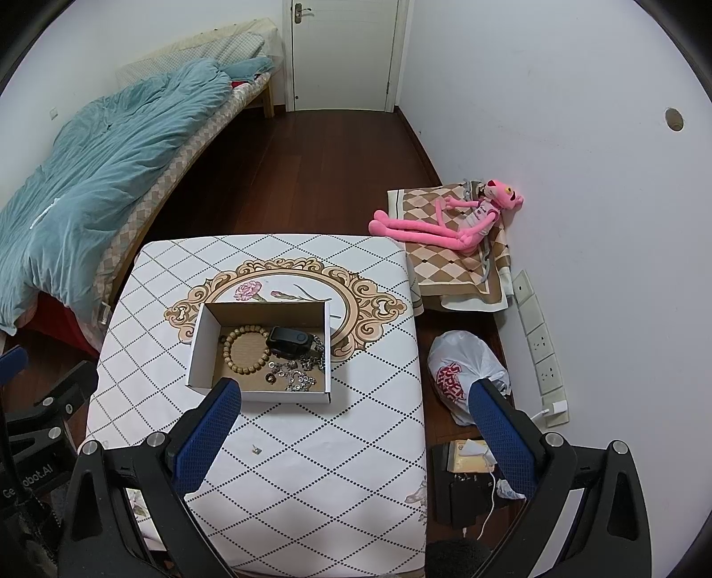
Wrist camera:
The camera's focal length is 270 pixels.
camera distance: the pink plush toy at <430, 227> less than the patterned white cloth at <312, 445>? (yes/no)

No

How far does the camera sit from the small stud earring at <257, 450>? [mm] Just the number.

301

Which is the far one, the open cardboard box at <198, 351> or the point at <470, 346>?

point at <470, 346>

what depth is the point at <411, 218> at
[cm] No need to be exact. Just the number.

85

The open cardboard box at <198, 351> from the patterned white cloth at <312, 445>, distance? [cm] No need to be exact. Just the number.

19

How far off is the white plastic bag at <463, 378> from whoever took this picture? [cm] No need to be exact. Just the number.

63

